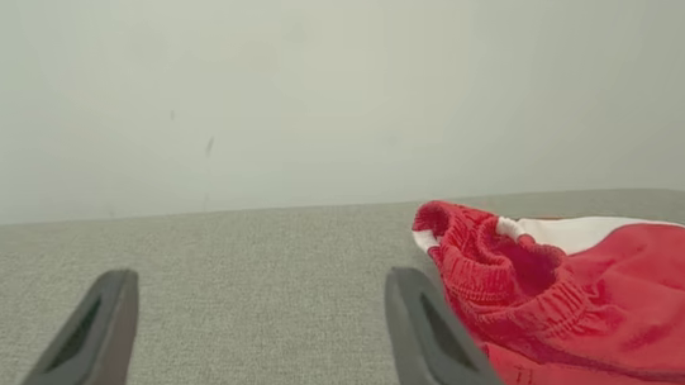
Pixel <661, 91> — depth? 0.604 meters
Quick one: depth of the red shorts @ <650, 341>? 0.269 meters
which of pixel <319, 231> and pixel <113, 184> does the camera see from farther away pixel <113, 184>
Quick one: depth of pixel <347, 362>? 0.304 meters
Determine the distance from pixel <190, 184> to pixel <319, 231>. 0.238 meters
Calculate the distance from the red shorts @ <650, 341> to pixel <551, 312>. 0.044 meters
